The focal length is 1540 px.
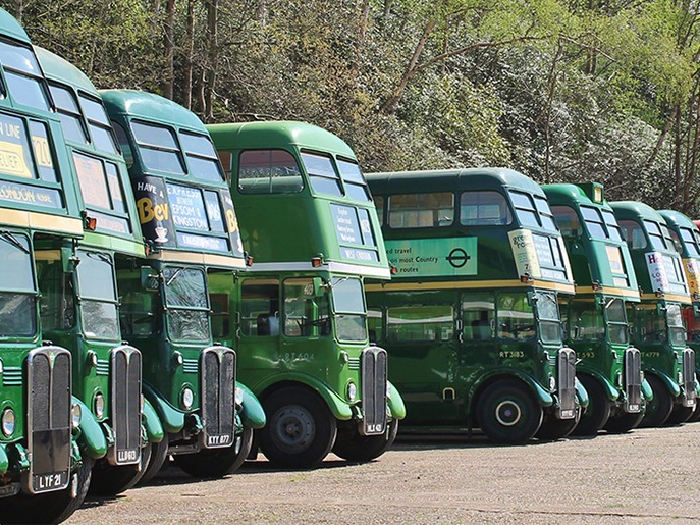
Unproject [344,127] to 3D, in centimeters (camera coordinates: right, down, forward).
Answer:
(-10, -257, 2947)

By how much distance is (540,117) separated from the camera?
1642 inches

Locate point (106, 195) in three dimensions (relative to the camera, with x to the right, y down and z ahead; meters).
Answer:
(-2.14, -0.59, 13.57)

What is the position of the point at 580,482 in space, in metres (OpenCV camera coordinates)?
(2.27, 2.17, 15.13)

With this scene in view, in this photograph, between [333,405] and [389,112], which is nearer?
[333,405]

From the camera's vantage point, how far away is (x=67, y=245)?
12.1 meters

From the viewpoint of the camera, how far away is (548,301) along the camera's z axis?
22271 millimetres

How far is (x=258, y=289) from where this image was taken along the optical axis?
57.9ft

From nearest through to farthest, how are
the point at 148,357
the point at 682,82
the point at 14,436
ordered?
the point at 14,436 < the point at 148,357 < the point at 682,82

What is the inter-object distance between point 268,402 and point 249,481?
212 cm

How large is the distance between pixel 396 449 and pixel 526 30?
17152 millimetres

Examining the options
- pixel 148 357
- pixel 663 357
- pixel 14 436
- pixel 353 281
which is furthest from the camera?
pixel 663 357

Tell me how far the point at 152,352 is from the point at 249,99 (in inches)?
563

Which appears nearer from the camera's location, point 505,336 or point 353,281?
point 353,281

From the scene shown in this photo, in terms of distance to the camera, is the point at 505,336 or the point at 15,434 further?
the point at 505,336

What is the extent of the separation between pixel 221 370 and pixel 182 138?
7.91ft

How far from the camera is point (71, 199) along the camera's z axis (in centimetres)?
1164

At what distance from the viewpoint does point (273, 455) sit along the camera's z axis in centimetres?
1748

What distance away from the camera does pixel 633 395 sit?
24730 mm

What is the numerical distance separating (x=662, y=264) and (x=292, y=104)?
7.35 meters

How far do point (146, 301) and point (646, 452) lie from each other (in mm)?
7822

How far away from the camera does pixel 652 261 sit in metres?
27.1

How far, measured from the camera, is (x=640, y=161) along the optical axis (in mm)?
43754
